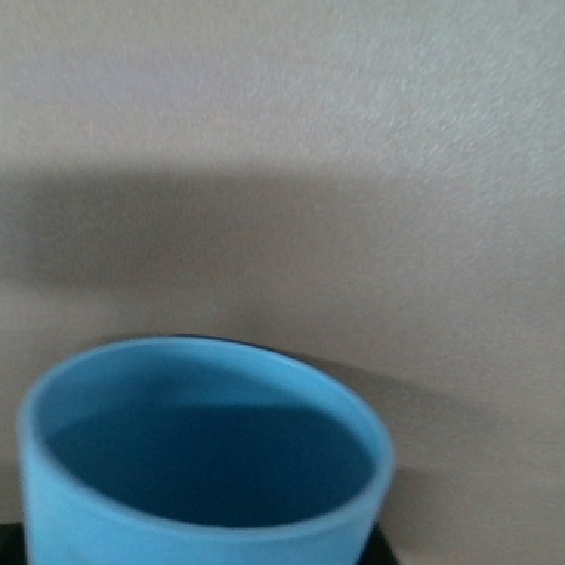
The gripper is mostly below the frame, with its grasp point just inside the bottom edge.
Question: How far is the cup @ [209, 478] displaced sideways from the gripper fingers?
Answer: right by 0.006m

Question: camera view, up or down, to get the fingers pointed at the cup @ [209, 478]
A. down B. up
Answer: B

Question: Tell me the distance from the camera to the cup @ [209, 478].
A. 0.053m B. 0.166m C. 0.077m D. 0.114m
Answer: B

